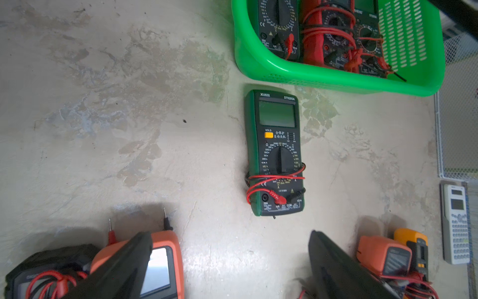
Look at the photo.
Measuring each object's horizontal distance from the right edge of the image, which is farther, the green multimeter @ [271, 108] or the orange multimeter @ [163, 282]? the orange multimeter
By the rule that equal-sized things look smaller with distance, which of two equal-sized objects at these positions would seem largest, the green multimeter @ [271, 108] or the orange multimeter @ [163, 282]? the orange multimeter
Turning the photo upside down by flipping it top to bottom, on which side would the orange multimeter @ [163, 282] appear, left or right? left
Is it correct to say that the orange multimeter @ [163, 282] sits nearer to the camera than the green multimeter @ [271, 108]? yes
